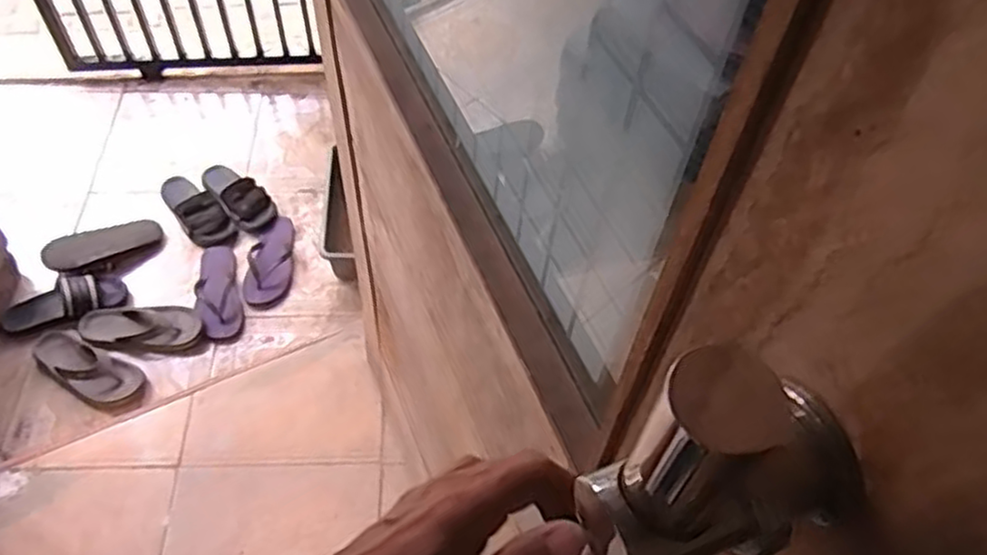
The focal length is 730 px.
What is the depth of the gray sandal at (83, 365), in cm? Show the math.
Edge pixels: (34, 345), (138, 397)
Real size ≈ 25.8 cm
Size in the image = √((138 − 34)² + (397 − 345)²) = 116 px
Distance = focal length × real size ÷ size in the image = 730 × 25.8 ÷ 116 = 162.4 cm
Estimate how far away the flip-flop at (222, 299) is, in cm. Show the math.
Edge pixels: (210, 247), (223, 341)
Real size ≈ 22.7 cm
Size in the image = √((223 − 210)² + (341 − 247)²) = 95 px
Distance = focal length × real size ÷ size in the image = 730 × 22.7 ÷ 95 = 174.4 cm
